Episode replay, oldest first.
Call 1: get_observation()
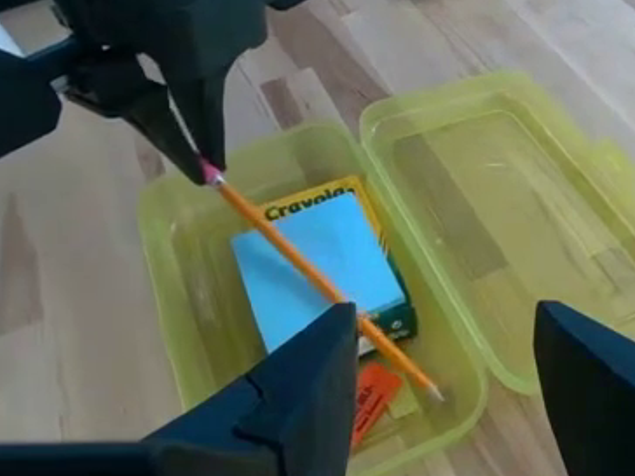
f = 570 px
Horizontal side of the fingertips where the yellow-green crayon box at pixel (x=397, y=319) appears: left
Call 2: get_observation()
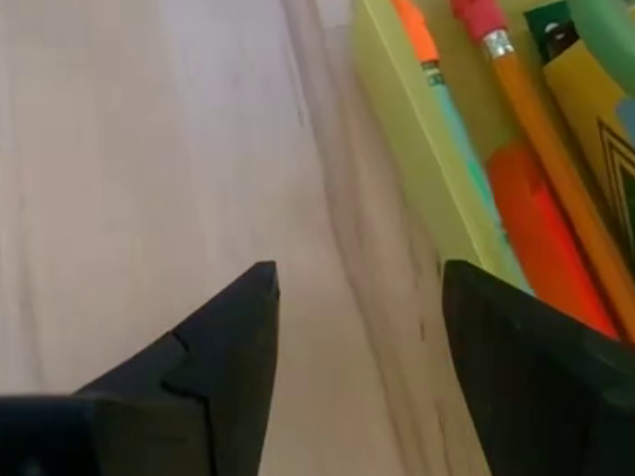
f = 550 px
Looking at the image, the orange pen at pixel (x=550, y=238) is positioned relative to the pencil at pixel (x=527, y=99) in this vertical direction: down.
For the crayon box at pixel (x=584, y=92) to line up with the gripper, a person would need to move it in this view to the left.
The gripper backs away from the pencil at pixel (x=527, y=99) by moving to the left.
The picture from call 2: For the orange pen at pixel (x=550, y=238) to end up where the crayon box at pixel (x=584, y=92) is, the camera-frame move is 0.3 inches to the right, 1.3 inches up and 0.1 inches forward.
